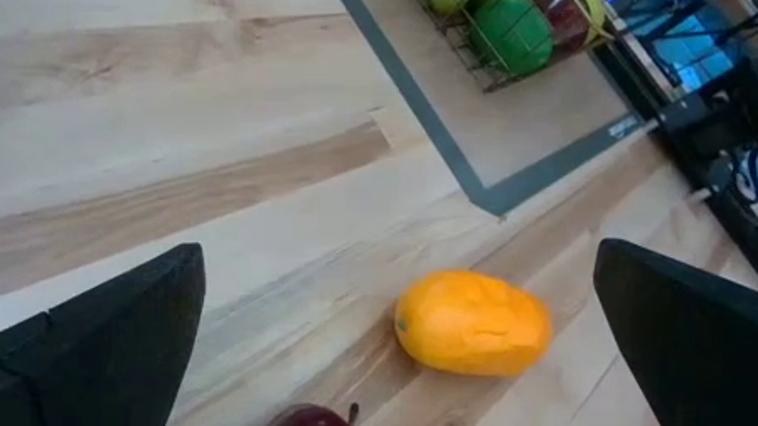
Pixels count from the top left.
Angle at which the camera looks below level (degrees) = 44
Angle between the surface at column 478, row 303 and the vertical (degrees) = 79
